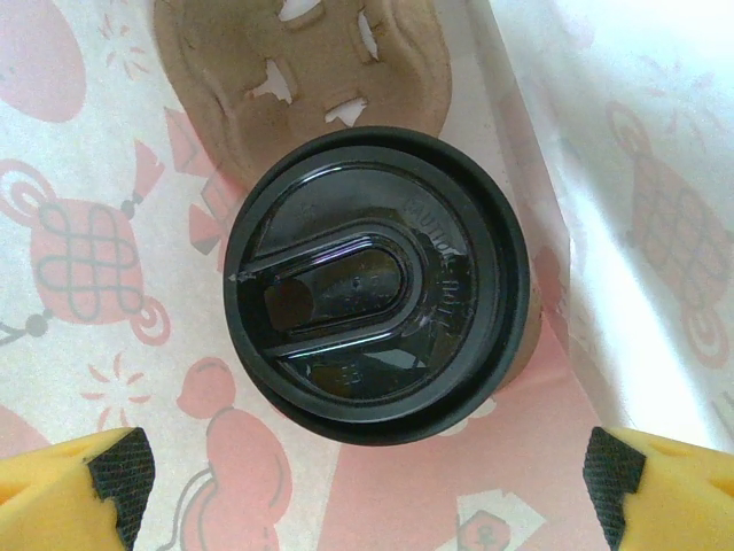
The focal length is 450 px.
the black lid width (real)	8.5 cm.
